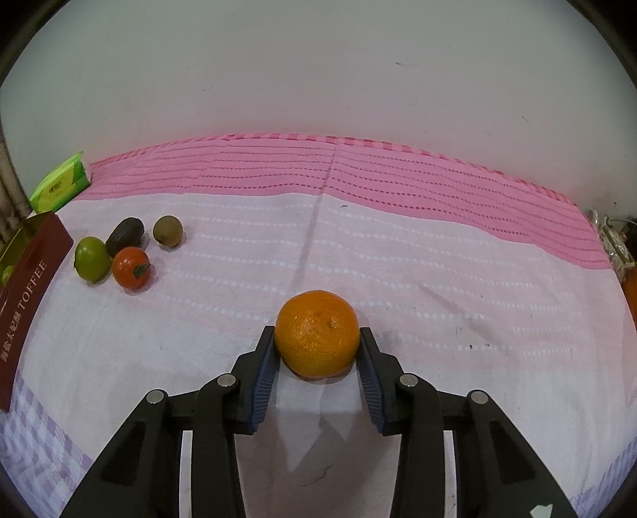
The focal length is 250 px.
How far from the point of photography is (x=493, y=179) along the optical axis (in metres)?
0.251

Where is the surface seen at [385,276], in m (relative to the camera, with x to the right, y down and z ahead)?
(0.044, 0.004, 0.152)

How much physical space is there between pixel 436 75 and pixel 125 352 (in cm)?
41.4

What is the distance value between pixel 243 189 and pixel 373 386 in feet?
0.667

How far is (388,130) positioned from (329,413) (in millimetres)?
325

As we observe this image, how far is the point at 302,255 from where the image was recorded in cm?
16.2

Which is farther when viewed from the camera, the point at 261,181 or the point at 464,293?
the point at 261,181

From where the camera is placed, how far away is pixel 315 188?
0.214 metres

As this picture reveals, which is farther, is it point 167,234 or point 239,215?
point 239,215

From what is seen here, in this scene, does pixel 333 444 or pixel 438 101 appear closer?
pixel 333 444

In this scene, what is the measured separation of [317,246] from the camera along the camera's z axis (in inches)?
6.56

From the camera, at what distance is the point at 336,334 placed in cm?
9.7

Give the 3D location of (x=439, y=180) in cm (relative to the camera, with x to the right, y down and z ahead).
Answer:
(13.6, -10.0, 23.6)

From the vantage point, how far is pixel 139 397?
0.097 meters

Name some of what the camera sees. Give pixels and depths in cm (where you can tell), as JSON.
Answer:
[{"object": "big orange", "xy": [317, 334], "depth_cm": 9.6}, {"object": "green fruit", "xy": [92, 258]}, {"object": "dark avocado", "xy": [126, 236], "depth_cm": 14.8}, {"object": "kiwi", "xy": [168, 230], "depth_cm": 15.9}, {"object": "small red tomato", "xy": [131, 267], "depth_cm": 13.2}]

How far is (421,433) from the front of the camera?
0.169ft

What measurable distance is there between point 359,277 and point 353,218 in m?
0.058

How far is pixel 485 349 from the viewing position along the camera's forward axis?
0.387 feet
